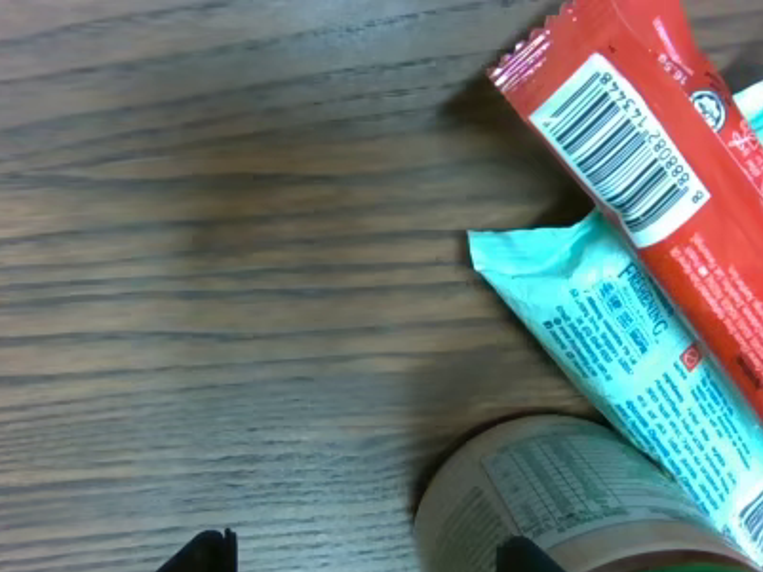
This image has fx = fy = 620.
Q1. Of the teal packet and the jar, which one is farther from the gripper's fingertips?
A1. teal packet

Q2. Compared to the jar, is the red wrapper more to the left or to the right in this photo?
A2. right

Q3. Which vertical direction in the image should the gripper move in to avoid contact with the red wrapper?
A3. down

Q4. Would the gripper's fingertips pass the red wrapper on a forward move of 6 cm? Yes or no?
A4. yes

